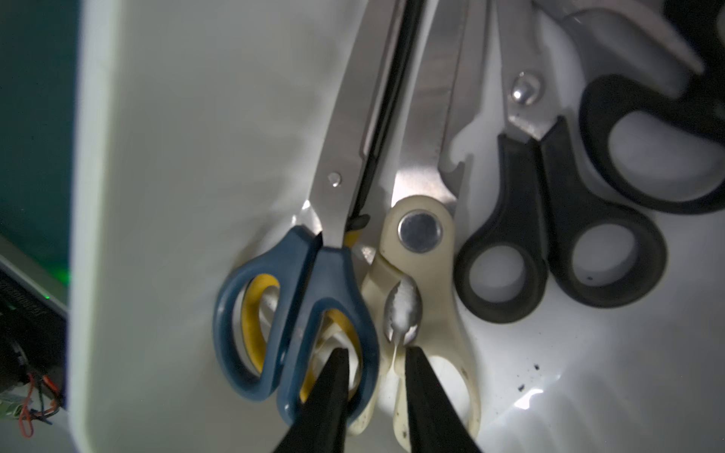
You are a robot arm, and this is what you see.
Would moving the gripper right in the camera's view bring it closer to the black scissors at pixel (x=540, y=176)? Yes
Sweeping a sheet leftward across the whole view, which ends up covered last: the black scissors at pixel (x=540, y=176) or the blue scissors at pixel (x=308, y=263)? The blue scissors
